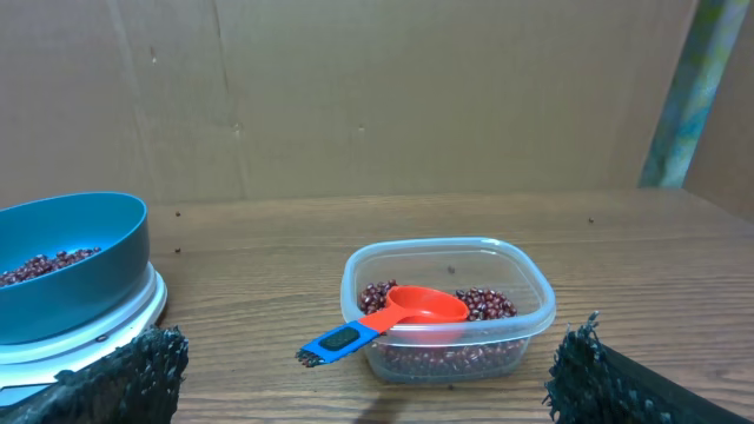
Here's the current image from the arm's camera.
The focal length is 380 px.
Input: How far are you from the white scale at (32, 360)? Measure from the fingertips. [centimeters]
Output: 33.7 centimeters
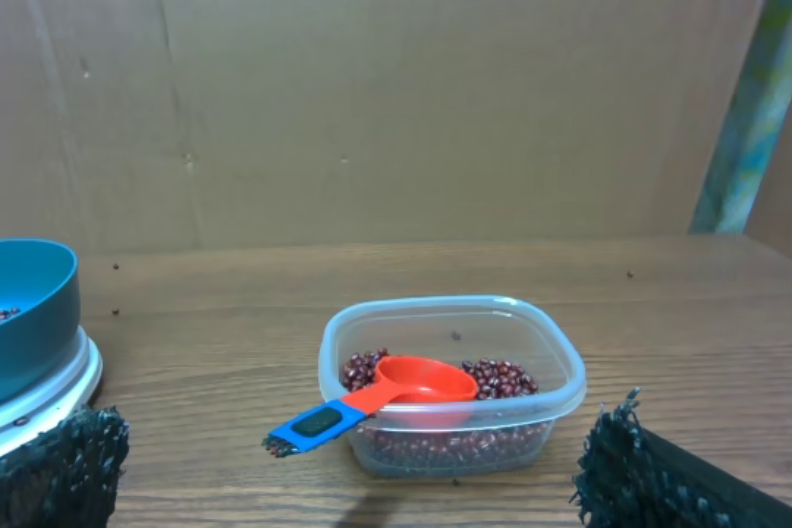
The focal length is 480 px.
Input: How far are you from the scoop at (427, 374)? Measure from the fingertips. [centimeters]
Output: 22.8 centimeters
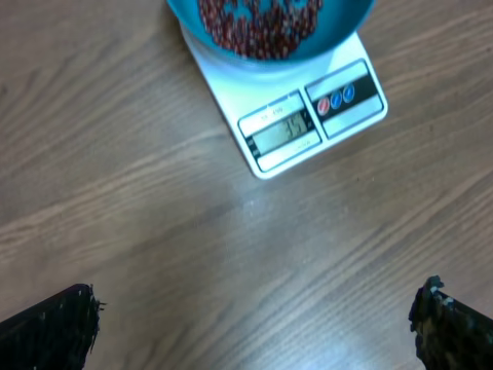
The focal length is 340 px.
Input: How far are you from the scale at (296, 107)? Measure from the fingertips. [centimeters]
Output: 25.1 centimeters
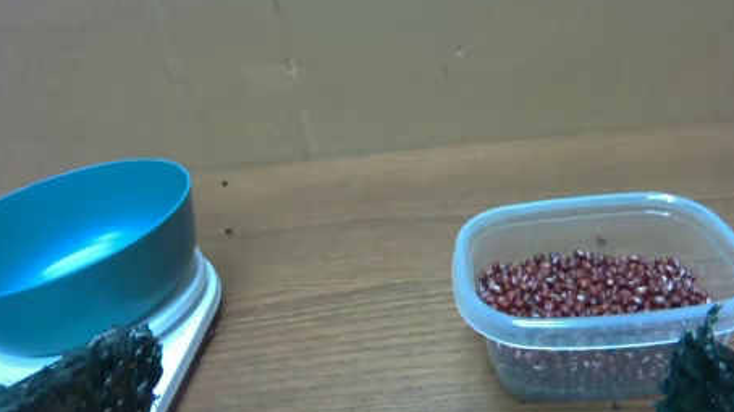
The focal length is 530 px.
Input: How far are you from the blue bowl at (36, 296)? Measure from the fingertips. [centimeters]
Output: 27.9 centimeters
